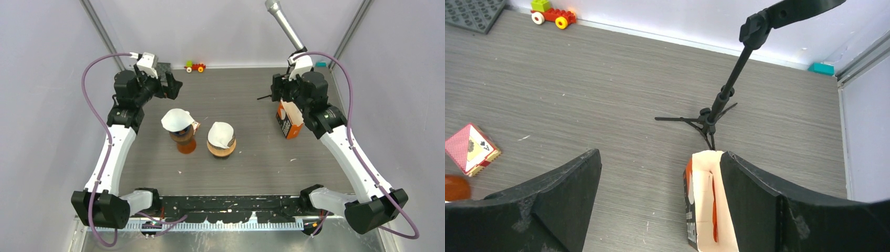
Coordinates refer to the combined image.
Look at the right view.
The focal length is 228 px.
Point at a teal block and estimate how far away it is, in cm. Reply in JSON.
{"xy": [823, 67], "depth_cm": 56.6}
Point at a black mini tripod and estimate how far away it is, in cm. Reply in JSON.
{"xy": [715, 113], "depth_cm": 38.6}
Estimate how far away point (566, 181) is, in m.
0.10
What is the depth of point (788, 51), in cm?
56.7
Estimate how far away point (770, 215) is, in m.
0.08
